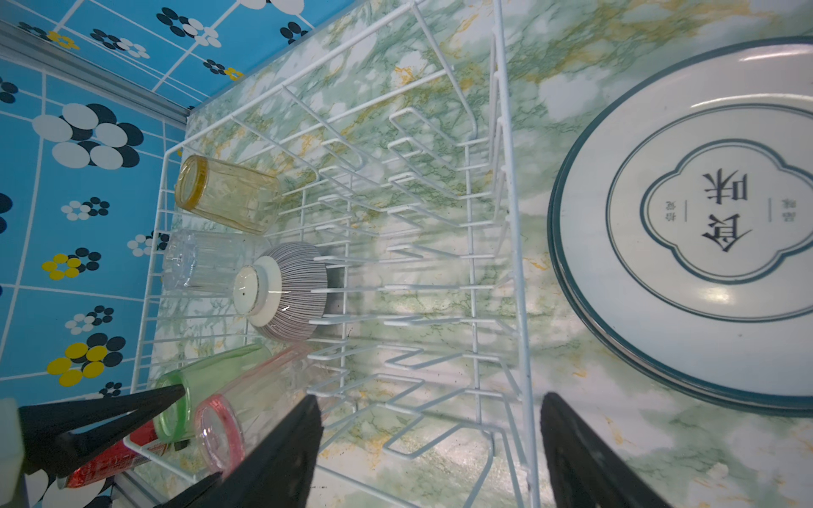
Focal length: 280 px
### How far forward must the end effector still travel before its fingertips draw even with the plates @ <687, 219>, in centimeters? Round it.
Around 10 cm

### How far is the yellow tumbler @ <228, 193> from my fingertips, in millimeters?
Around 360 mm

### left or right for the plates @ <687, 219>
Right

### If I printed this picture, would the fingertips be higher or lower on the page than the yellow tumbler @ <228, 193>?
Lower

